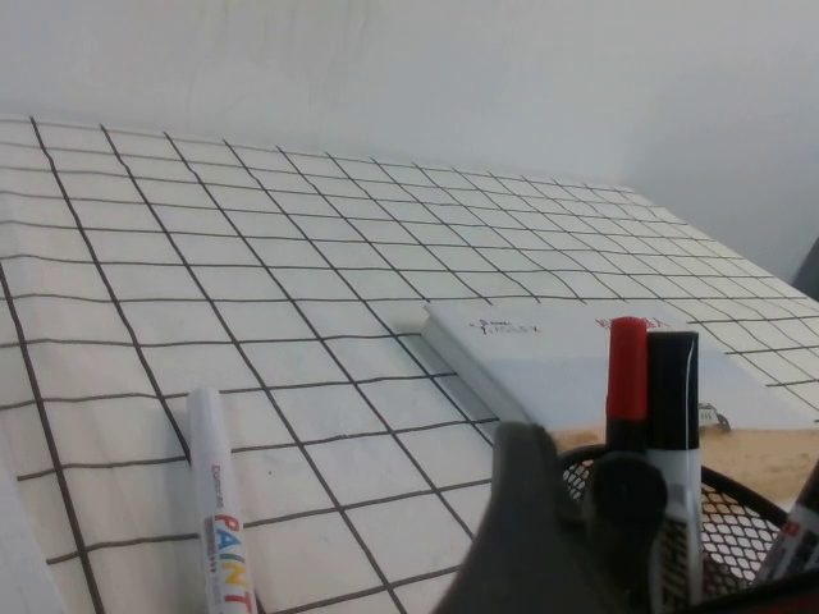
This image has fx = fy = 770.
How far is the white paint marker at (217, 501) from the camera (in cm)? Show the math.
True size ≈ 1.4 cm
Endpoints: (195, 504), (237, 499)
Size in pixels = √((237 - 195)² + (504 - 499)²) = 42 px
Distance = focal length × true size / size in pixels = 770 × 1.4 / 42 = 25.7 cm
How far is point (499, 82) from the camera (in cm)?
75.4
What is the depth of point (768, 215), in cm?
107.4
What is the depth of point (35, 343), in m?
0.335
